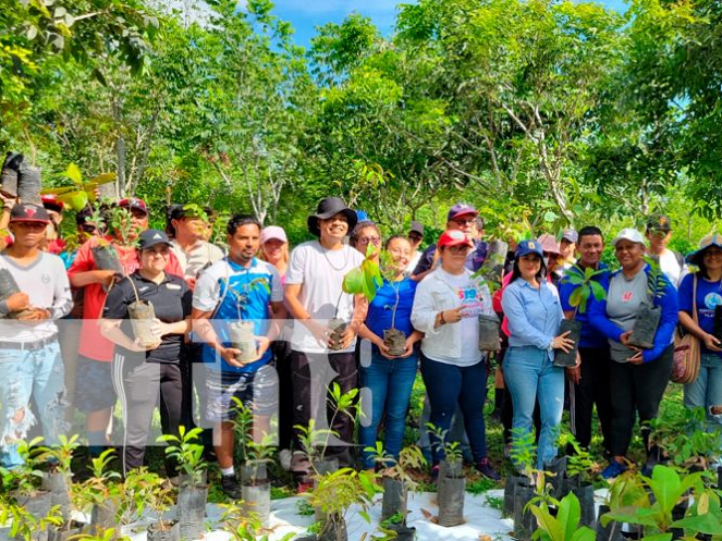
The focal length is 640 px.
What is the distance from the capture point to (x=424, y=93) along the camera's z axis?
14.0 metres

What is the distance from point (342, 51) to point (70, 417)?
53.7ft

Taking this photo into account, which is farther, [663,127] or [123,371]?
[663,127]

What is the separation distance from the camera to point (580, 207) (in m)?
3.06

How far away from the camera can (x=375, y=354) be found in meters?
3.86

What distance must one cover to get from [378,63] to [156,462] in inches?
551

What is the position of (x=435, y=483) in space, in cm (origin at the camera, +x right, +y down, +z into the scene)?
(44, 128, 381)

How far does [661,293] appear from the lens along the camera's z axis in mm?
3682

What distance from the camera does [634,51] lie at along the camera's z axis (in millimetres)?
6977

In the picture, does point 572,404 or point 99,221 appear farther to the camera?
point 572,404

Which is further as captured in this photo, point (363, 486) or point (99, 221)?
point (99, 221)

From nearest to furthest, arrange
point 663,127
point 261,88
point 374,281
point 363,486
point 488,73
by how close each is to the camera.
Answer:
point 363,486
point 374,281
point 663,127
point 488,73
point 261,88

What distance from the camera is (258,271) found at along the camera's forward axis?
3639 millimetres

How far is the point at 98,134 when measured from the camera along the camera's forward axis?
662 inches

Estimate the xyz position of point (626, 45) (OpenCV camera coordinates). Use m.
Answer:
(4.68, -3.97, 11.22)

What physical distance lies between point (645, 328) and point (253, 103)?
48.7 feet

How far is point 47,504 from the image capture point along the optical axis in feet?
9.99

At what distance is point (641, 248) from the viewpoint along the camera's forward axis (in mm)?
3760

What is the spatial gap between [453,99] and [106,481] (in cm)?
1181

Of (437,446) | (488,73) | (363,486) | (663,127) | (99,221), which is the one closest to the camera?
(363,486)

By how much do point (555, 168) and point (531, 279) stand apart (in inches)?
384

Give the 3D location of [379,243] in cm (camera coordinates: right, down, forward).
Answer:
(12, -17, 407)

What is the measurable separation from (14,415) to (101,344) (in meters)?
0.56
